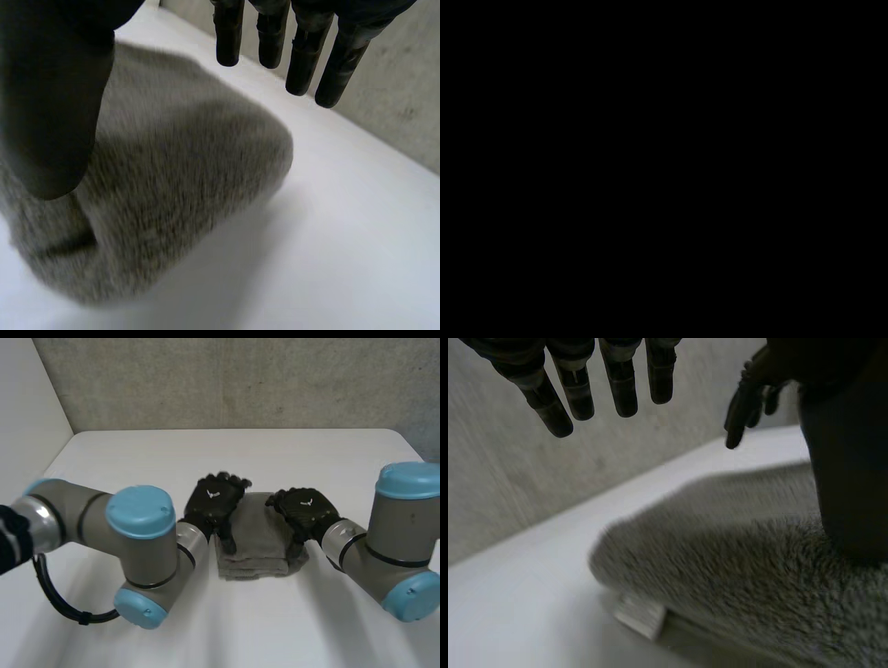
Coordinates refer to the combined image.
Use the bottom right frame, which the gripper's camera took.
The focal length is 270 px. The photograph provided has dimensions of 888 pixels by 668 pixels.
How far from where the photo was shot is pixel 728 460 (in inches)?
27.39

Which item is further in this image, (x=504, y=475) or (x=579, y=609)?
(x=504, y=475)

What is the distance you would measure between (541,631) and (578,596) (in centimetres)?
5.4

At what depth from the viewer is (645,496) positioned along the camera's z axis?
0.59m

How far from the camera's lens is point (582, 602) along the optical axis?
313mm

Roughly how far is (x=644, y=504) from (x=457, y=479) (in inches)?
14.03

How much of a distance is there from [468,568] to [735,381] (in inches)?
36.50

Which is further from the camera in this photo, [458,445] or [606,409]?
[606,409]

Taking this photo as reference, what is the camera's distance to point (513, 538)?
1.825 feet

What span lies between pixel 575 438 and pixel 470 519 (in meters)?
0.27

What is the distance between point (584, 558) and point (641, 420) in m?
0.45

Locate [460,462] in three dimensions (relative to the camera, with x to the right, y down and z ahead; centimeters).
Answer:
(-39.5, -8.1, 50.8)

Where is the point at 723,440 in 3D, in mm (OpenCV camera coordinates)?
(180, -215, 887)

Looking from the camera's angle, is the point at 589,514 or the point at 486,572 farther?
the point at 589,514

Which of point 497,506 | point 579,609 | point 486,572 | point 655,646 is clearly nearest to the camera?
point 655,646

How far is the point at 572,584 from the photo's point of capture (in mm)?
351

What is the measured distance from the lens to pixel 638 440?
730mm

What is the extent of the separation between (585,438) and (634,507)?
0.23m

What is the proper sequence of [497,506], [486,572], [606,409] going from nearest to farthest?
[486,572] < [497,506] < [606,409]

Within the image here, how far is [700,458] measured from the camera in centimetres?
75.2

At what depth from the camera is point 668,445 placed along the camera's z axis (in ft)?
2.59

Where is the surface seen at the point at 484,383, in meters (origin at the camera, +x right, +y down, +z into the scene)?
(-0.357, -0.237, 0.520)

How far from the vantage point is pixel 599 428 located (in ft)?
2.18
